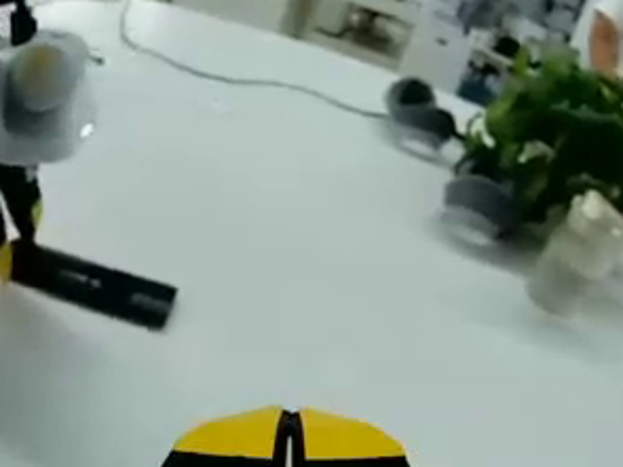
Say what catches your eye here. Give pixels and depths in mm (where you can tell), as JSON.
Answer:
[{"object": "headphones", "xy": [412, 106], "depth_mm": 705}, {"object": "potted plant", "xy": [552, 148], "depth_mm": 505}, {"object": "cable", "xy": [267, 83]}]

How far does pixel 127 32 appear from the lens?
2.706 ft

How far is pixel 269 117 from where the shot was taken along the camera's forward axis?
66.0 centimetres

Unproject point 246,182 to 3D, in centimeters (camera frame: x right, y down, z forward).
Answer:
(-7.4, -5.7, 50.0)

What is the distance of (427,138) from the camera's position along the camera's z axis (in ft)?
2.316

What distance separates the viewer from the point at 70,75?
0.191m

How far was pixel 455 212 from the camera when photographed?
0.538 m

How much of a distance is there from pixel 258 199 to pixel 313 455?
0.409 m

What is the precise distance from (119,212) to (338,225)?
0.231 metres

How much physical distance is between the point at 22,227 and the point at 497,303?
470 mm

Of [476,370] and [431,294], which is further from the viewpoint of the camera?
[431,294]

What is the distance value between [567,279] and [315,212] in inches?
11.60

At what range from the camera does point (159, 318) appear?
317 millimetres

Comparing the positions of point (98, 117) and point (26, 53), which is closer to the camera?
point (26, 53)

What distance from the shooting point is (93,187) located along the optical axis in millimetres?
413

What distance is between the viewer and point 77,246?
34.6 centimetres

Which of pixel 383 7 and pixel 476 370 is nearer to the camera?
pixel 476 370

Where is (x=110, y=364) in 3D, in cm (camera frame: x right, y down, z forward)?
(-13.5, 9.3, 27.5)
